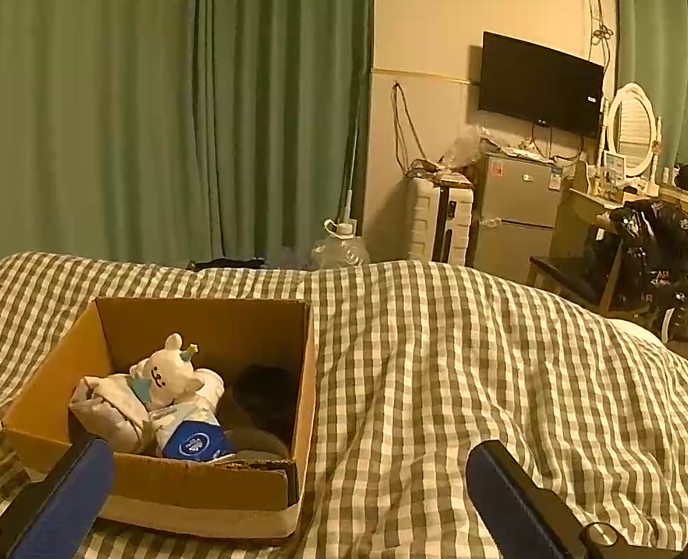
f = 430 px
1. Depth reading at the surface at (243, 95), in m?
2.17 m
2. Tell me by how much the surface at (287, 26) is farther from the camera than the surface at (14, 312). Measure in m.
1.62 m
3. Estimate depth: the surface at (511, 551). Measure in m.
0.08 m
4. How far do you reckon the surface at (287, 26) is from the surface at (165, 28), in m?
0.67 m
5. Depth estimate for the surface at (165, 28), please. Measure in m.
1.66 m
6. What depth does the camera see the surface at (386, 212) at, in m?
2.33 m
